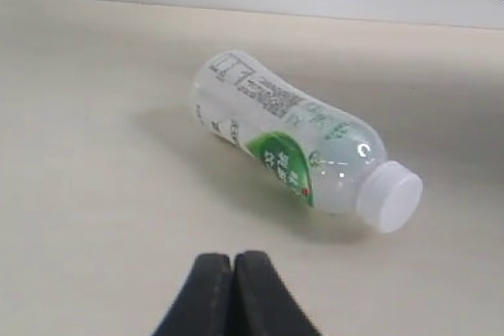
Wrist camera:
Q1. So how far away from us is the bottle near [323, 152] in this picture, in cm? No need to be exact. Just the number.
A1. 36

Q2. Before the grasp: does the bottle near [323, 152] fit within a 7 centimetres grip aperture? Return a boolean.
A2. True

